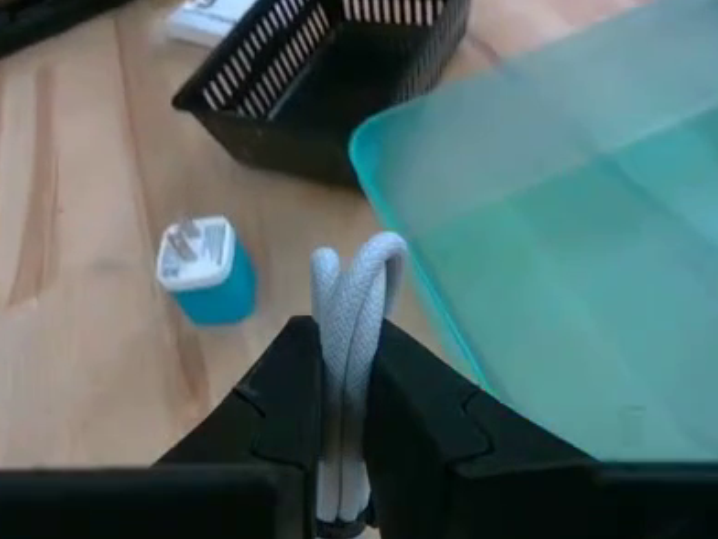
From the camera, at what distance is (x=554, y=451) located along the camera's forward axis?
0.215 ft

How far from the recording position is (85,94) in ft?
1.324

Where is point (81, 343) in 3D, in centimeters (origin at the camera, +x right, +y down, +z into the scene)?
(-13.5, 3.6, 27.8)

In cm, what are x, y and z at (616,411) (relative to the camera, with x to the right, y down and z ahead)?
(8.9, 4.9, 22.0)

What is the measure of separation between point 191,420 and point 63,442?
6.0cm

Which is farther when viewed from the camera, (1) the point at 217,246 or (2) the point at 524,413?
(1) the point at 217,246

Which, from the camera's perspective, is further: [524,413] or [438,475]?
[524,413]

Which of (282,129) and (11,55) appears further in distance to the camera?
(11,55)

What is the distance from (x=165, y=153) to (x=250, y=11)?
96 mm

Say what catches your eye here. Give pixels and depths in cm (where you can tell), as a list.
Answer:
- whitish cable [348, 294]
- blue-and-white cube [207, 268]: 24.2 cm

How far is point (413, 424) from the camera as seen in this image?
7.4 centimetres

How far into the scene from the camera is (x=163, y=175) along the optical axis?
33.7 cm

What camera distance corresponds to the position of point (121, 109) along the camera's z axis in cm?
38.4

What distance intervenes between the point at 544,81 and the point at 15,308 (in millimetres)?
281

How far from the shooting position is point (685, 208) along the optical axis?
262 mm

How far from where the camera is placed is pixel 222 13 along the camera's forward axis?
39.4 cm

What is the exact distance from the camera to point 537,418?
0.732 ft

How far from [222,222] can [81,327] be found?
98 millimetres
